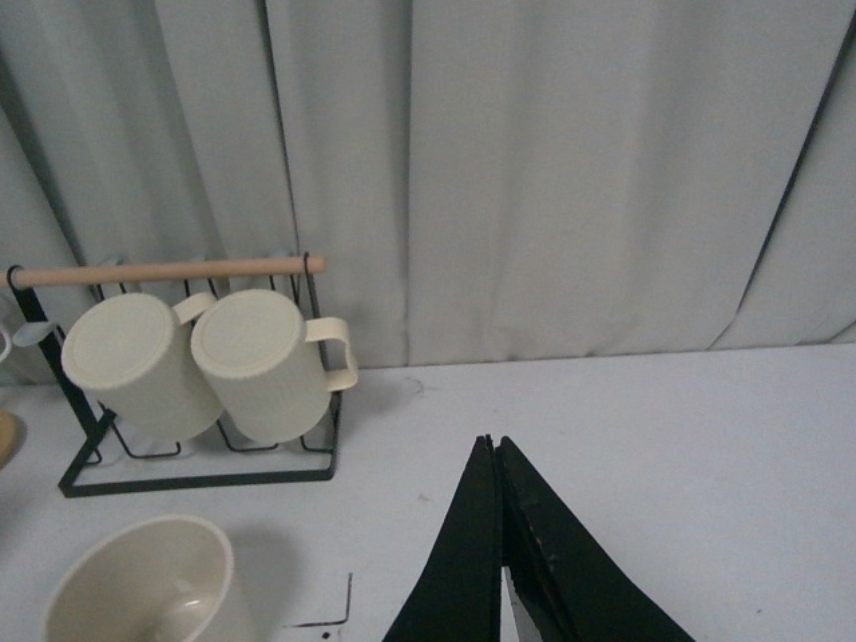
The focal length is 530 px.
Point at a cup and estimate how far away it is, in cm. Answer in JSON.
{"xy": [141, 582], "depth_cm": 32.1}
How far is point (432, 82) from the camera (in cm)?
38.2
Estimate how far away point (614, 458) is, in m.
0.47
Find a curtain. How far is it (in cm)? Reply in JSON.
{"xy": [575, 175], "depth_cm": 44.1}
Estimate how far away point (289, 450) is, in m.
0.47
